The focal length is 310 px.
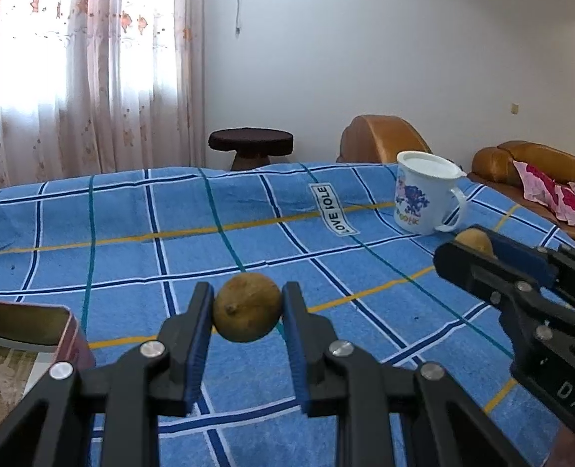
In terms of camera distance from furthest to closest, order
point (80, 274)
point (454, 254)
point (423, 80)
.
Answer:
point (423, 80)
point (80, 274)
point (454, 254)

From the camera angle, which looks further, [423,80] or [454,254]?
[423,80]

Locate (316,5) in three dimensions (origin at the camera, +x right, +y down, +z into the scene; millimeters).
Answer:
(300, -1794, 1926)

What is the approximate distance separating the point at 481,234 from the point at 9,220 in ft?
1.531

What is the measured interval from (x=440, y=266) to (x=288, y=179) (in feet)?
1.000

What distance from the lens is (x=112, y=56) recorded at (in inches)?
44.70

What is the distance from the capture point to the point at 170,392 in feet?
0.213

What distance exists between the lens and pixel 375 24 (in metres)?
1.956

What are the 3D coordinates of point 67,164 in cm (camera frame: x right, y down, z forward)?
(-96.9, -29.6, 106.8)

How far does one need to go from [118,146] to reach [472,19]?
2.943 metres

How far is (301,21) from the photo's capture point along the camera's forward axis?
2.001 m

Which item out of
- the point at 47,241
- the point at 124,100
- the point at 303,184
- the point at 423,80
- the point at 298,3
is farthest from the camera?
the point at 423,80

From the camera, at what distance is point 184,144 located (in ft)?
6.839

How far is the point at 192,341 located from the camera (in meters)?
0.082

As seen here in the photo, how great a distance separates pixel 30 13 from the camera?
0.594 meters

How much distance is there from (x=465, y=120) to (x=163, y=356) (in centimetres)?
285.6

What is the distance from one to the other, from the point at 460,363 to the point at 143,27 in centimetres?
197.5

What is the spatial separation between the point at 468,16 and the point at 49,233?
10.042 ft

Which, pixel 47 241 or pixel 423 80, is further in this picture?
pixel 423 80

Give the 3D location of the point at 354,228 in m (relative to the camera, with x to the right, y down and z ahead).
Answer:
(0.091, -0.006, 0.407)

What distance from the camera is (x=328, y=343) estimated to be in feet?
0.279

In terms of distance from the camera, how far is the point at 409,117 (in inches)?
89.29

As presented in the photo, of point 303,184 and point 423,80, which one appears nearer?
point 303,184
